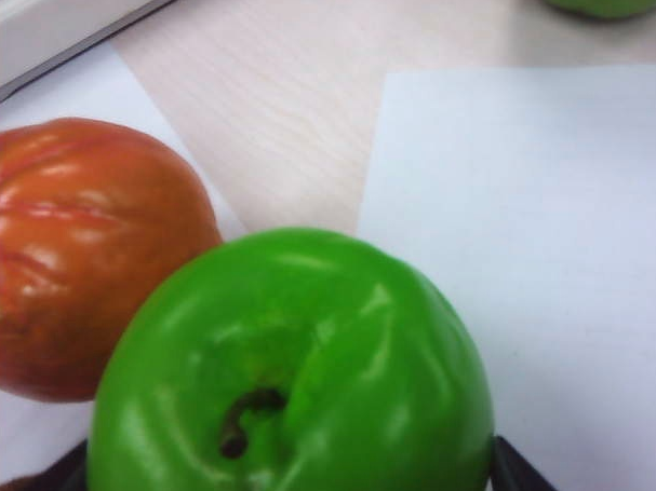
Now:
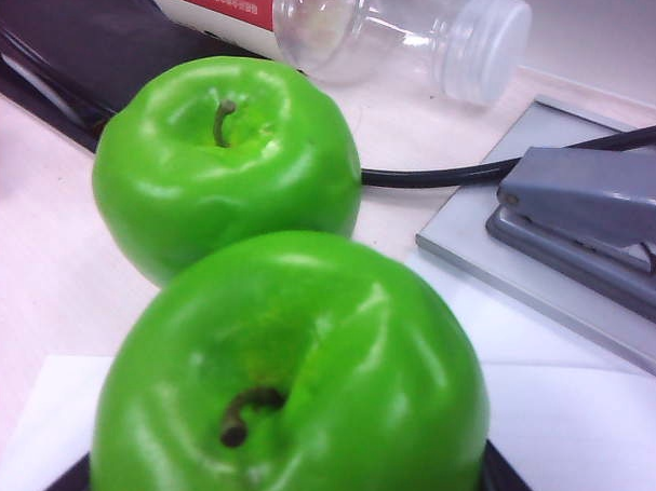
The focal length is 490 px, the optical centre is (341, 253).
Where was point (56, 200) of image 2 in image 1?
out of view
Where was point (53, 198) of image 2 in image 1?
out of view
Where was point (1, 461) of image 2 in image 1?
[369, 142]
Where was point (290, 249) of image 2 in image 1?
moved
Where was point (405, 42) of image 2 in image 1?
out of view
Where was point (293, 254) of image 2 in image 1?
moved
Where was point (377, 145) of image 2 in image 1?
out of view
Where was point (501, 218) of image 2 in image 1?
out of view
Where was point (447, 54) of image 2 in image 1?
out of view
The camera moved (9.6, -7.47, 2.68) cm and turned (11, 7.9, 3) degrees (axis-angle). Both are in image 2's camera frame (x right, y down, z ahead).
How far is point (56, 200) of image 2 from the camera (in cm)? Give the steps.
In image 1: out of view, so can't triangulate
Depth by eye ≈ 23.1 cm
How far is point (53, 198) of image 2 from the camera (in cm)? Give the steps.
In image 1: out of view, so can't triangulate
Depth by eye ≈ 23.2 cm
